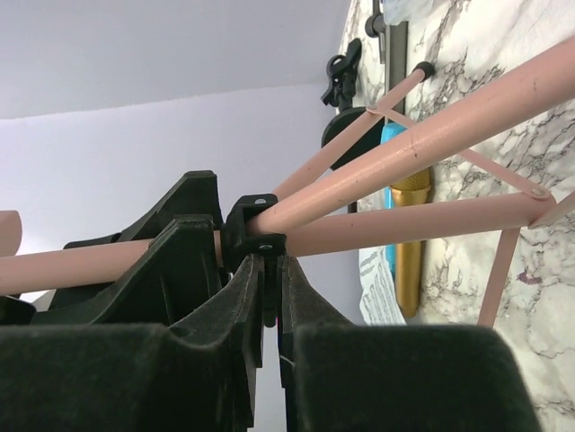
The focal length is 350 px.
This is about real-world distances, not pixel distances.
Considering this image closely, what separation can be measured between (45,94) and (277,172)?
576 millimetres

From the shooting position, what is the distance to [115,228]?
842 mm

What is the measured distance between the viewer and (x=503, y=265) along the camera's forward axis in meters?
0.21

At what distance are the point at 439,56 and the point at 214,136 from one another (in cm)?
62.9

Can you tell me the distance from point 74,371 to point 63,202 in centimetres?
97.3

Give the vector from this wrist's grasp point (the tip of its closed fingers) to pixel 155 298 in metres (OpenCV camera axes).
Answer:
(-0.058, 0.018, 0.018)

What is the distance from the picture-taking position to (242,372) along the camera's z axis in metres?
0.09

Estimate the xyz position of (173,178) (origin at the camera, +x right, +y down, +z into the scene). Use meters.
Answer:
(-0.288, -0.099, 0.869)

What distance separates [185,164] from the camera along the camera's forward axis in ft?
2.88

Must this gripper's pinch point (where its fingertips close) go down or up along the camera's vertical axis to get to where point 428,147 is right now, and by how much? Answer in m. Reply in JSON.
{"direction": "up", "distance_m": 0.041}

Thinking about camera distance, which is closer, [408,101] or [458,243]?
[458,243]

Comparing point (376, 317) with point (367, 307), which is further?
point (367, 307)

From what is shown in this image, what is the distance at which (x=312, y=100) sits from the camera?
920 millimetres

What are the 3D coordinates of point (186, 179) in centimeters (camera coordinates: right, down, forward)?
(-4.7, -1.7, 15.8)

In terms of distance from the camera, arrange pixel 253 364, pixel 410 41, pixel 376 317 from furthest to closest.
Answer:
pixel 376 317, pixel 410 41, pixel 253 364

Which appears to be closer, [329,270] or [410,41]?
[410,41]

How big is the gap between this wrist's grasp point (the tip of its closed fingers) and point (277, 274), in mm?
9

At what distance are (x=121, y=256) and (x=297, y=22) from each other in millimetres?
682

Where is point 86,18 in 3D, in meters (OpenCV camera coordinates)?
(-0.365, -0.358, 0.623)

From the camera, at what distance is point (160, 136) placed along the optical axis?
34.89 inches

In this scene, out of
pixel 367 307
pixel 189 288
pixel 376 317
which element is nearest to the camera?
pixel 189 288

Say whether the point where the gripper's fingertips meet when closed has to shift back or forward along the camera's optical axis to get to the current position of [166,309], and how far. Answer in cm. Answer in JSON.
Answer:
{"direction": "forward", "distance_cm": 2.3}

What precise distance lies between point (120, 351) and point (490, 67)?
0.35m

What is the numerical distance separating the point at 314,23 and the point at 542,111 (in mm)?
722

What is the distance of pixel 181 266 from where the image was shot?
0.504ft

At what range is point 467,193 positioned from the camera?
1.163ft

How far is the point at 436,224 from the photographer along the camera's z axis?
0.18 meters
